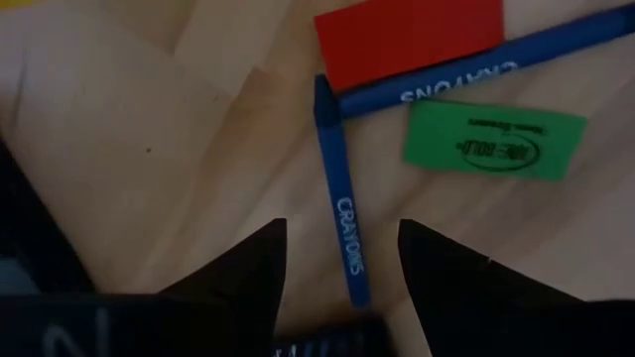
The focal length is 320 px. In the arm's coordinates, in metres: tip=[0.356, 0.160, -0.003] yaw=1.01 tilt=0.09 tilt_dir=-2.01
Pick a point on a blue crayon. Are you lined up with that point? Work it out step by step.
Blue crayon: at (338, 198)
Spot straight below the gripper: (349, 233)
Error right in the image ≈ -0.004 m
Error up in the image ≈ 0.013 m
Image right, in the arm's axes = (cos(yaw), sin(yaw)) = (cos(1.01), sin(1.01)) = (0.532, 0.847)
Image up, in the arm's axes = (-sin(yaw), cos(yaw)) = (-0.847, 0.532)
Move = error right × image right + error up × image up = -0.004 × (0.532, 0.847) + 0.013 × (-0.847, 0.532) = (-0.013, 0.004) m
New position = tip + move = (0.356, 0.160) + (-0.013, 0.004) = (0.343, 0.164) m
Length of the move = √((-0.013)² + 0.004²) = 0.014 m
Lined up (within 0.02 m)? 0.014 < 0.02, so yes
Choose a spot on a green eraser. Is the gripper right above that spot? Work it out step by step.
Green eraser: at (493, 142)
Spot straight below the gripper: (349, 233)
Error right in the image ≈ 0.042 m
Error up in the image ≈ 0.033 m
Image right, in the arm's axes = (cos(yaw), sin(yaw)) = (cos(1.01), sin(1.01)) = (0.532, 0.847)
Image up, in the arm's axes = (-sin(yaw), cos(yaw)) = (-0.847, 0.532)
Move = error right × image right + error up × image up = 0.042 × (0.532, 0.847) + 0.033 × (-0.847, 0.532) = (-0.006, 0.053) m
New position = tip + move = (0.356, 0.160) + (-0.006, 0.053) = (0.350, 0.213) m
Length of the move = √((-0.006)² + 0.053²) = 0.053 m
Lined up (within 0.02 m)? 0.053 ≥ 0.02, so no
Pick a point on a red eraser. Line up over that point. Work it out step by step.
Red eraser: at (409, 37)
Spot straight below the gripper: (349, 233)
Error right in the image ≈ 0.014 m
Error up in the image ≈ 0.062 m
Image right, in the arm's axes = (cos(yaw), sin(yaw)) = (cos(1.01), sin(1.01)) = (0.532, 0.847)
Image up, in the arm's axes = (-sin(yaw), cos(yaw)) = (-0.847, 0.532)
Move = error right × image right + error up × image up = 0.014 × (0.532, 0.847) + 0.062 × (-0.847, 0.532) = (-0.045, 0.045) m
New position = tip + move = (0.356, 0.160) + (-0.045, 0.045) = (0.311, 0.205) m
Length of the move = √((-0.045)² + 0.045²) = 0.064 m
Lined up already (within 0.02 m)? 0.064 ≥ 0.02, so no
